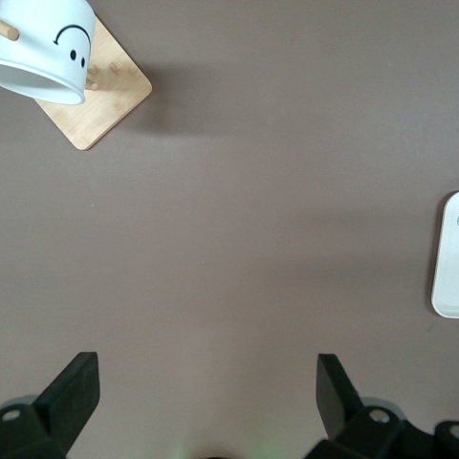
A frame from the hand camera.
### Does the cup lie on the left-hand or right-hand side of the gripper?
It's left for the cup.

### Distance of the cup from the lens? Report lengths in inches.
About 13 in.

